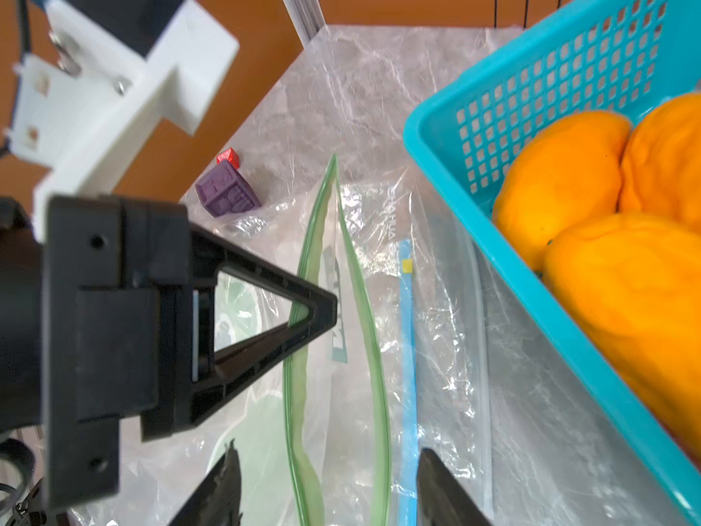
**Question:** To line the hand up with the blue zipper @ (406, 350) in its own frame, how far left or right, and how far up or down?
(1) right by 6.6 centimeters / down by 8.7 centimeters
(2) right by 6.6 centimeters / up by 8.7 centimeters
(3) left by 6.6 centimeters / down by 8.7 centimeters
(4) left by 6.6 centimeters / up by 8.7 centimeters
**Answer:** 1

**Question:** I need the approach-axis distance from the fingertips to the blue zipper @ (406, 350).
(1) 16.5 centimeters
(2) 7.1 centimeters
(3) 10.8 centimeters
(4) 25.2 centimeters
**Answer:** 1

